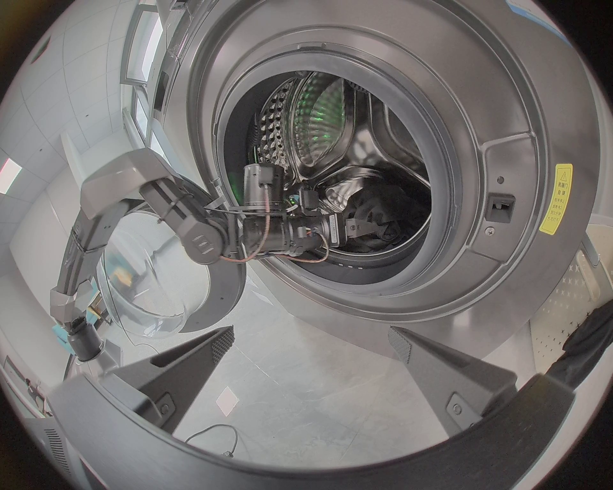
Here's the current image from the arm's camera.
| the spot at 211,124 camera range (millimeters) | 181 |
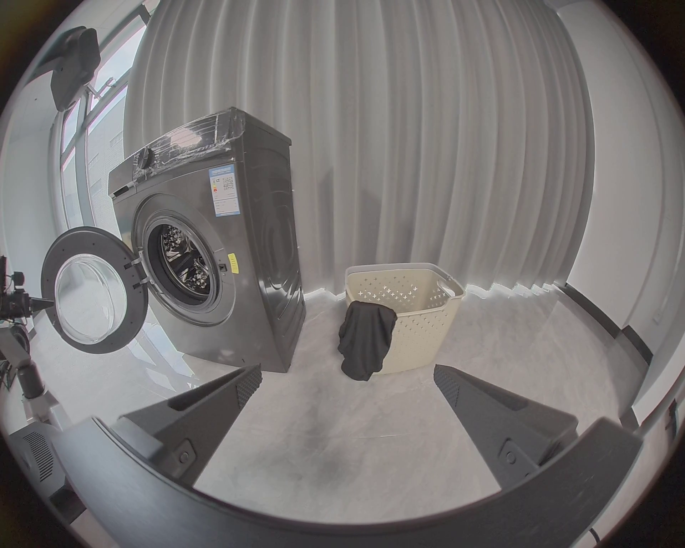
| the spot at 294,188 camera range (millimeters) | 827 |
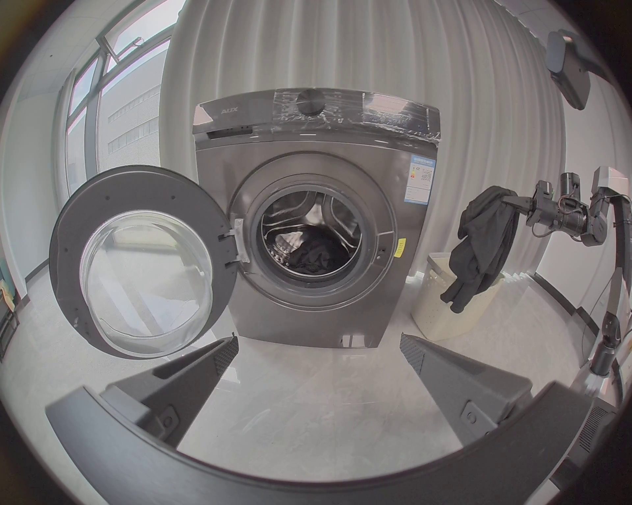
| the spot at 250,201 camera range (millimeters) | 404 |
